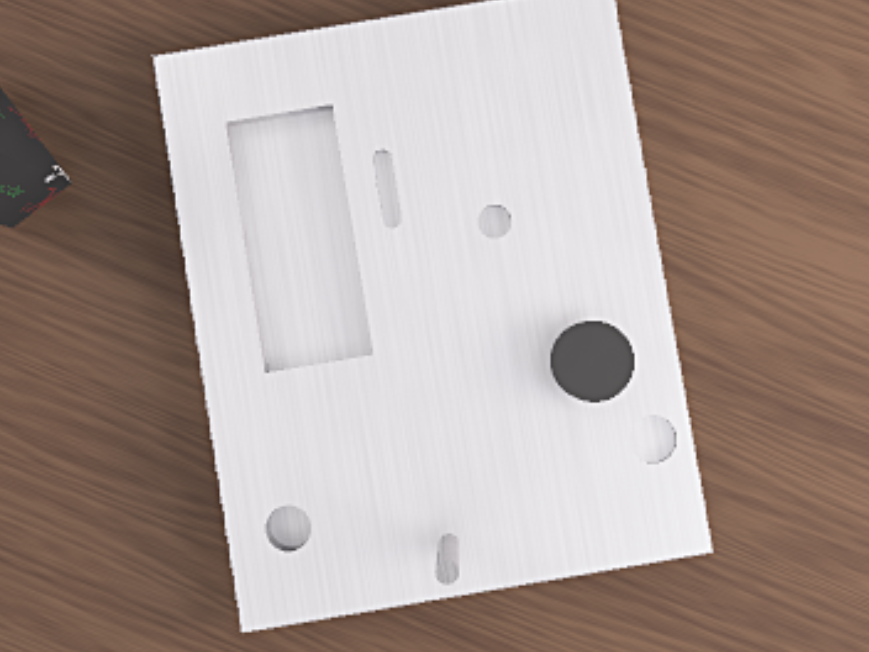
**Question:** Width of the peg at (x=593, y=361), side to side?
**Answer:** 2.6 centimeters

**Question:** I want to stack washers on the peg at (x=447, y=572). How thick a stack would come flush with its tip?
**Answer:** 6.8 centimeters

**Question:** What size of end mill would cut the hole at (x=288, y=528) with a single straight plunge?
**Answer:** 1.5 centimeters

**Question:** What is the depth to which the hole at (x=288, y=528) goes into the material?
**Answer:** 1.3 centimeters

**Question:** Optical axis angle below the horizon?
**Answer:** 89 deg

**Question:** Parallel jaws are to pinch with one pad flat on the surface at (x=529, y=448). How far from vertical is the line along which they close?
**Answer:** 0 deg

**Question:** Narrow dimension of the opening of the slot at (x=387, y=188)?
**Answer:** 0.6 centimeters

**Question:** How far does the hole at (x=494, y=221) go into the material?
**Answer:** 0.6 centimeters

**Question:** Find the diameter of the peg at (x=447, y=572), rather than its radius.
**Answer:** 0.7 centimeters

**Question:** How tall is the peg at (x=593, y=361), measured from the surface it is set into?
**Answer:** 1.8 centimeters

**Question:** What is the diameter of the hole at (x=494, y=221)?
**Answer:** 1.1 centimeters

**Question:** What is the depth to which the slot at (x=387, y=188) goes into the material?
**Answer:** 0.5 centimeters

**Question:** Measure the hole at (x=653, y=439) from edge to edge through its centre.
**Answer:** 1.6 centimeters

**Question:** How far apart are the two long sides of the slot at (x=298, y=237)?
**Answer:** 3.6 centimeters

